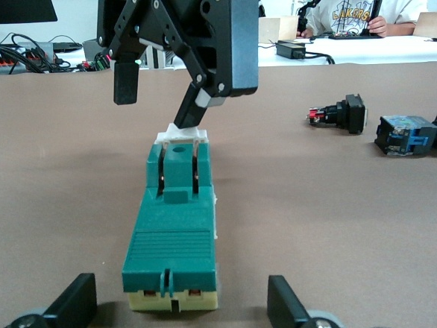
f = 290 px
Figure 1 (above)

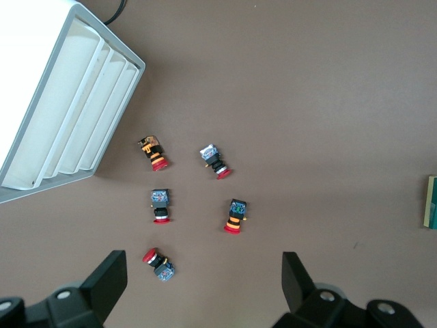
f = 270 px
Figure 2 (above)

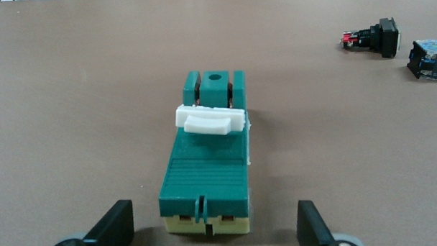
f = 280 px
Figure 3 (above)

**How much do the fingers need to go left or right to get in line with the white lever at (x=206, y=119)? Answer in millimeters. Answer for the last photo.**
left by 3 millimetres

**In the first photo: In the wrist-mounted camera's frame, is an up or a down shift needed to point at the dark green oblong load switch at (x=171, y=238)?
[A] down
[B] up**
B

